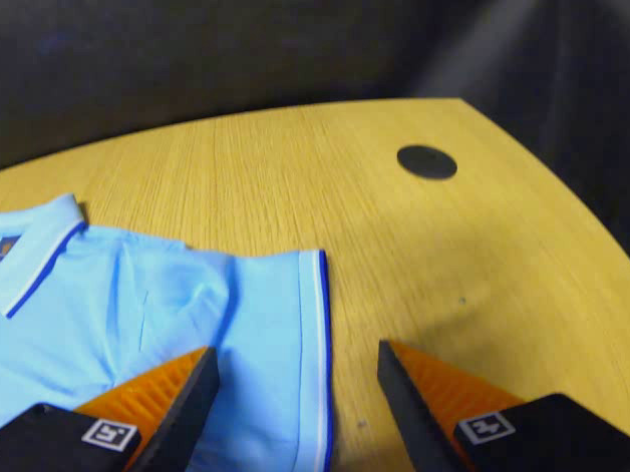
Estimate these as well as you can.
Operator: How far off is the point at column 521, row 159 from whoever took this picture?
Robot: 11.0 inches.
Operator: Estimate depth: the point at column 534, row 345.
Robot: 6.0 inches.
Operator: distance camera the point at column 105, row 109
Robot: 10.4 inches.
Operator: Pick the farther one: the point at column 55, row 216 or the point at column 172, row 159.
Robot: The point at column 172, row 159.
